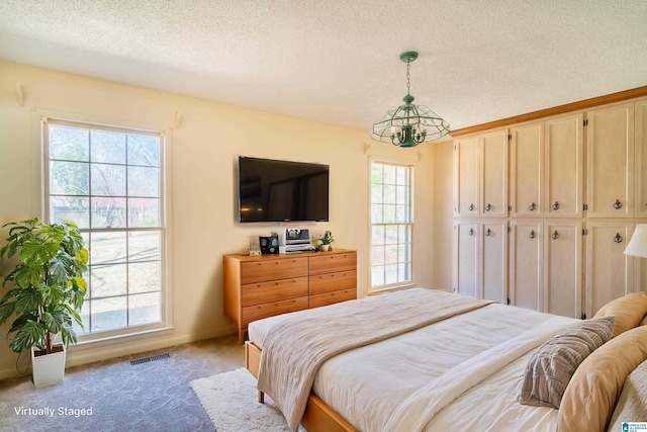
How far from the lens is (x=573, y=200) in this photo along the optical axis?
347cm

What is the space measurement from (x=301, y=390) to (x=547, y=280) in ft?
11.0

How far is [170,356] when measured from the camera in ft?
9.70

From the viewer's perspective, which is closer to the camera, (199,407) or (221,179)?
(199,407)

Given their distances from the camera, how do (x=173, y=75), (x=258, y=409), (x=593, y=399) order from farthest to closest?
(x=173, y=75)
(x=258, y=409)
(x=593, y=399)

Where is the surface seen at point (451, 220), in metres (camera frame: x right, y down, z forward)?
(2.07, 0.07, 5.15)

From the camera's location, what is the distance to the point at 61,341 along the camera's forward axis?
2.74 meters

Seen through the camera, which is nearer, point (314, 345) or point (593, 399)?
point (593, 399)

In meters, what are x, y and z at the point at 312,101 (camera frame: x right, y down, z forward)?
(-0.11, -1.23, 3.43)

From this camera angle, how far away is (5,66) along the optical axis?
2.54 metres

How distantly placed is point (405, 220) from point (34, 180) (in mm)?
4512

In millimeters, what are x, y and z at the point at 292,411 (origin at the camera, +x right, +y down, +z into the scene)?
(-158, 1000, 1634)

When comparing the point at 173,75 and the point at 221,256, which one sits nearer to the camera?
the point at 173,75

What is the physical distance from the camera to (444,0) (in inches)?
70.4

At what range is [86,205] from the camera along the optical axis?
2.88m

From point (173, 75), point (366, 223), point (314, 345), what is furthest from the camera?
point (366, 223)

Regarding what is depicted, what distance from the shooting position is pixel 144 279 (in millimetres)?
3146

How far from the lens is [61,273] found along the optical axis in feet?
7.68

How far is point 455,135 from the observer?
454cm

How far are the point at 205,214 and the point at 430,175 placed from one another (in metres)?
3.71

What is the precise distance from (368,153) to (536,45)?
258 centimetres

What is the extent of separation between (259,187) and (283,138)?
28.6 inches

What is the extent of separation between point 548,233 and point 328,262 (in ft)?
8.38
